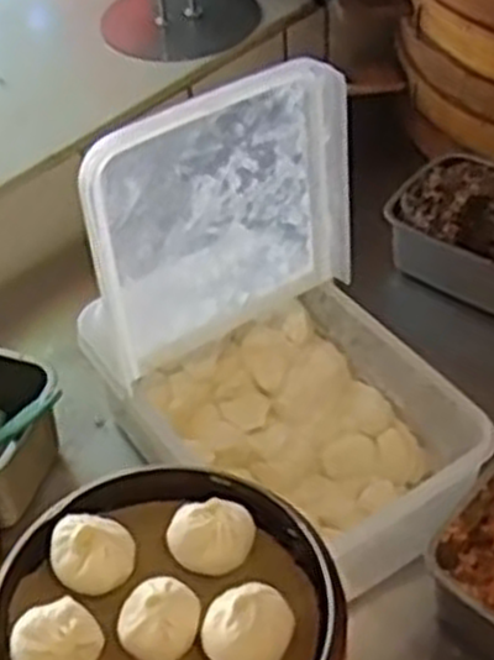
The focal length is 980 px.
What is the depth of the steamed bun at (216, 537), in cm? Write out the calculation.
Edge pixels: (165, 536), (256, 536)
Real size ≈ 4.9 cm
Size in pixels = 256 - 165 = 91 px
Distance from the camera = focal length * real size / size in pixels = 980 * 4.9 / 91 = 52.8 cm
